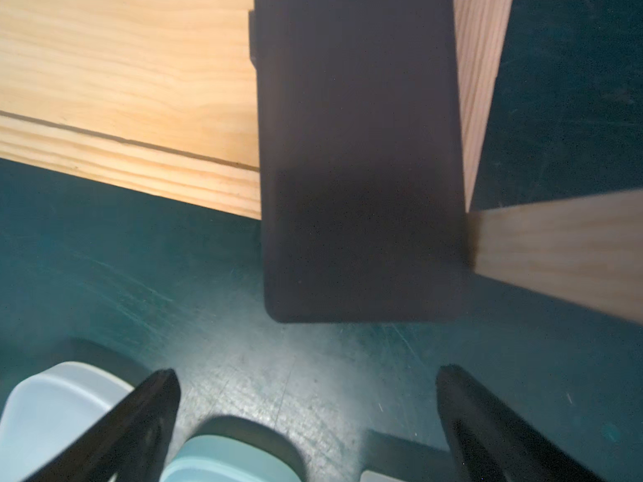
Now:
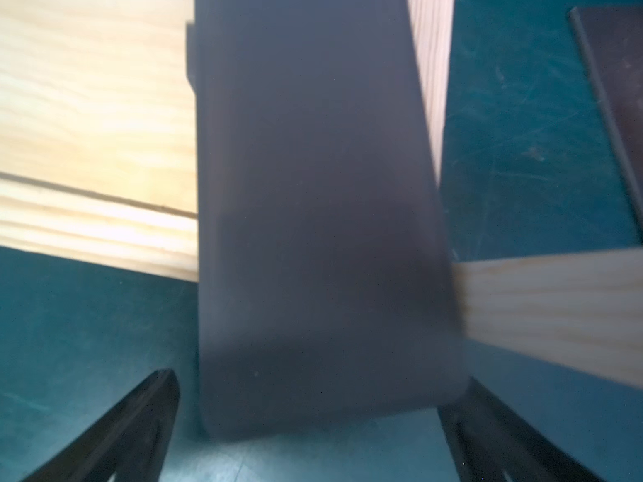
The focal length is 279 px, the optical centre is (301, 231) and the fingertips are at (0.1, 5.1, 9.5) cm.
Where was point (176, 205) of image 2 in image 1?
[246, 162]
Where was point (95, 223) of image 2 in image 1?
[192, 175]
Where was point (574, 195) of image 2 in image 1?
out of view
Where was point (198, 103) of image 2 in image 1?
[259, 77]
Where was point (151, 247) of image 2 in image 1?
[230, 193]
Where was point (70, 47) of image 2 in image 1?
[169, 39]
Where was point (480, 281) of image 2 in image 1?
[489, 226]
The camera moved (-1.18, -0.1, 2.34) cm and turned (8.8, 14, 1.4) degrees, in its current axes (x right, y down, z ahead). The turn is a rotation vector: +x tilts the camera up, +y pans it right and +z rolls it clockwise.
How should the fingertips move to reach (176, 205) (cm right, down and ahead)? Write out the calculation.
In image 1: (246, 162)
Lens distortion: small
Corrected for the turn = (246, 162) rotated by (-8.8, -14, -1.4) degrees = (171, 205)
Parallax in x = 171 - 176 = -5 px, too small to triangulate
Depth by eye ≈ 11.0 cm
Right of the camera = (x - centre x) × depth / focal length = (176 - 301) × 11.0 / 279 = -4.9 cm
Down from the camera = (y - centre y) × depth / focal length = (205 - 231) × 11.0 / 279 = -1.0 cm
Offset = (right, down, depth) - fingertips = (-4.9, -1.0, 11.0) - (0.1, 5.1, 9.5) = (-5.0, -6.1, 1.5) cm
Between the fingers? no
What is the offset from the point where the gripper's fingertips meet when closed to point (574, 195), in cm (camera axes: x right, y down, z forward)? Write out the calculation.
In image 1: out of view, so can't triangulate
Depth by eye ≈ 15.2 cm
Right of the camera ≈ 14.9 cm
Down from the camera ≈ -1.8 cm
Offset = (right, down, depth) - fingertips = (14.9, -1.8, 15.2) - (0.1, 5.1, 9.5) = (14.8, -6.9, 5.7) cm
Between the fingers? no
